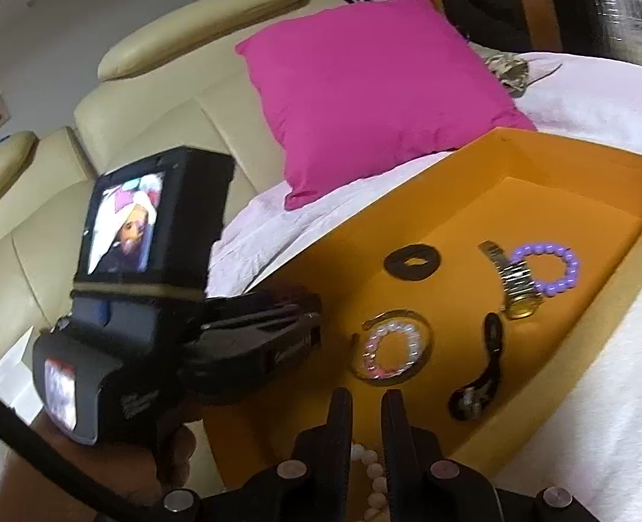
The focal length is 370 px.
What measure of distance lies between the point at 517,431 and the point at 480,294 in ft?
0.40

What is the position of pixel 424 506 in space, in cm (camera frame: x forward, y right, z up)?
(6.4, 2.2, -5.3)

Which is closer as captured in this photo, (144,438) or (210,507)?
(210,507)

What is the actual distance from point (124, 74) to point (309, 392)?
2.531 feet

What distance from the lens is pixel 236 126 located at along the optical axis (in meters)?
0.59

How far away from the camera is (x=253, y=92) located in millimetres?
610

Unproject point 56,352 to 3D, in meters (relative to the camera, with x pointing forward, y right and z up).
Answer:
(0.119, -0.110, -0.033)

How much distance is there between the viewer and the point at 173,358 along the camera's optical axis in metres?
0.12

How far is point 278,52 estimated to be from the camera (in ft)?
1.77

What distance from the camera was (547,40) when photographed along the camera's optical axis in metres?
0.68

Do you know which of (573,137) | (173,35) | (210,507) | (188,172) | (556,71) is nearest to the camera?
(210,507)

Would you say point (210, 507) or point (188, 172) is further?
point (188, 172)

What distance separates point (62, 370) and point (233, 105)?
591 millimetres

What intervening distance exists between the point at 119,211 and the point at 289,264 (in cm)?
16.0

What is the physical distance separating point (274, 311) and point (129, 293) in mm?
88

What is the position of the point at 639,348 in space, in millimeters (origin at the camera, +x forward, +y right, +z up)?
(157, 194, -48)

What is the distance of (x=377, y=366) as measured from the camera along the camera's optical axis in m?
0.23

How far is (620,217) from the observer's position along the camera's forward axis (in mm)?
240

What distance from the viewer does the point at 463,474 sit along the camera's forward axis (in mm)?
69

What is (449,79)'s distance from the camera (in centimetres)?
47.9

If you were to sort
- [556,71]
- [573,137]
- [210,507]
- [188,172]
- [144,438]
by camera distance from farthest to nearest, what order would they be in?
[556,71]
[573,137]
[188,172]
[144,438]
[210,507]

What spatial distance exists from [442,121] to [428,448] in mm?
478

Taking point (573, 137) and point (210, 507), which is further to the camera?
point (573, 137)
